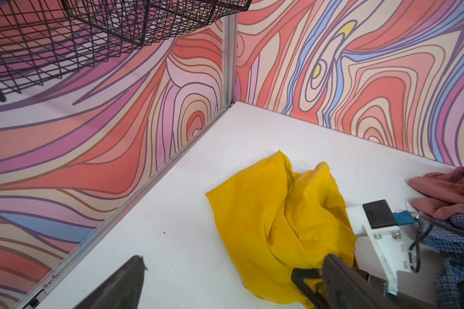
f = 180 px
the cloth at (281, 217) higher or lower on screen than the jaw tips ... higher
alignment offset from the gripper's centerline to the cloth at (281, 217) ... right 7 centimetres, down 10 centimetres
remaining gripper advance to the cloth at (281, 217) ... 14 centimetres
